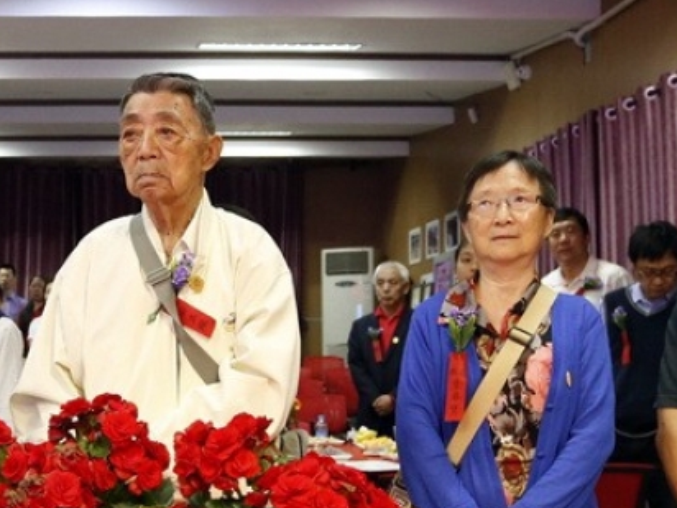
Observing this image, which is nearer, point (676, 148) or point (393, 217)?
point (676, 148)

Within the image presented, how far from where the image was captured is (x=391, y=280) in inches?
303

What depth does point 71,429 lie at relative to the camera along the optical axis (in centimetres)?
157

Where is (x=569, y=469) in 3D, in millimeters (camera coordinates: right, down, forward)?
(451, 427, 2772)

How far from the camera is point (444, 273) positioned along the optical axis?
10.7 m

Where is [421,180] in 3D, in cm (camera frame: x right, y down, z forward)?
(83, -76, 1409)

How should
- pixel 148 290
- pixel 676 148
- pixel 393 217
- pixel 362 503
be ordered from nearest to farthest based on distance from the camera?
pixel 362 503, pixel 148 290, pixel 676 148, pixel 393 217

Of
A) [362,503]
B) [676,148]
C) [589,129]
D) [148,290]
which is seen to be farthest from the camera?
[589,129]

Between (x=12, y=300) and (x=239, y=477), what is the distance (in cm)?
1067

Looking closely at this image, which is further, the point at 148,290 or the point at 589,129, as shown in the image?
the point at 589,129

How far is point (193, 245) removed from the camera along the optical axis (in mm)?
2585

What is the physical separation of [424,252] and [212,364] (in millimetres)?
11179

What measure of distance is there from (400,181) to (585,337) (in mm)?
12513

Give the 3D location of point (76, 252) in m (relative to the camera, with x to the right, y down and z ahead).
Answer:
(-0.54, 0.00, 2.72)

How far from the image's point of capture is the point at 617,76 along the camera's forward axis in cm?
855

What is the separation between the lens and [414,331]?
295 centimetres

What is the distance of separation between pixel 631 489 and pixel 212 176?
12331 mm

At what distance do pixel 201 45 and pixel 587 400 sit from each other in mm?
7426

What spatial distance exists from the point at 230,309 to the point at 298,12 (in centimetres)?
639

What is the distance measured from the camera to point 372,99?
1247cm

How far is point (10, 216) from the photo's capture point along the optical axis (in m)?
15.6

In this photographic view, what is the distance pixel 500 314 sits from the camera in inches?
114
